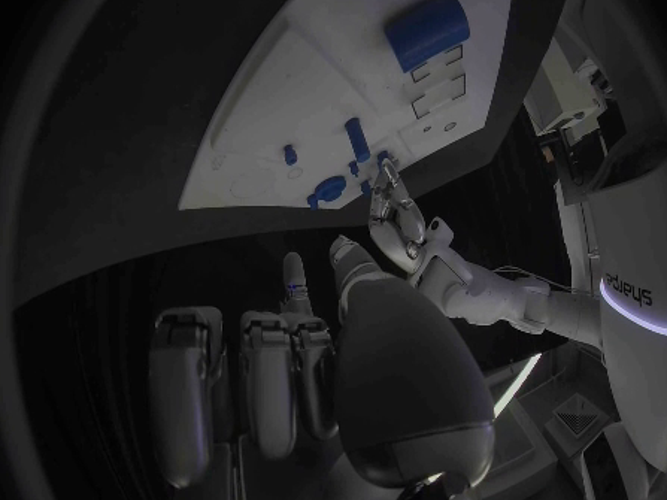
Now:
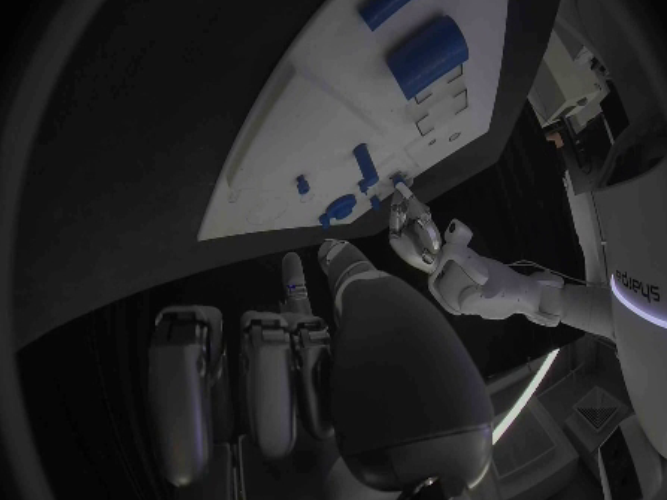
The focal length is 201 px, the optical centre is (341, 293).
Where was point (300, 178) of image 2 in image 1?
[288, 148]
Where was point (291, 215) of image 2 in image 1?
[278, 192]
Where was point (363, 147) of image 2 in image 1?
[356, 121]
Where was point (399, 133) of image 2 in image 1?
[393, 114]
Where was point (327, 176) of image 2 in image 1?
[316, 149]
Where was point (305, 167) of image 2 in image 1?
[293, 137]
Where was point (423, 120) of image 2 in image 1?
[419, 100]
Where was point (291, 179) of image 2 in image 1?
[279, 149]
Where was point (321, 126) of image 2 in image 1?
[313, 91]
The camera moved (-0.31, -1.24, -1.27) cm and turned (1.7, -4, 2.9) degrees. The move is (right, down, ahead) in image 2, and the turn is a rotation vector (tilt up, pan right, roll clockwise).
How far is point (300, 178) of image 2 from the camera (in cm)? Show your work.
In image 1: (288, 148)
Lens distortion: too large to triangulate
Depth ≈ 20.5 cm
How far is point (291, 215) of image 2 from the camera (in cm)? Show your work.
In image 1: (278, 192)
Lens distortion: too large to triangulate
Depth ≈ 32.2 cm
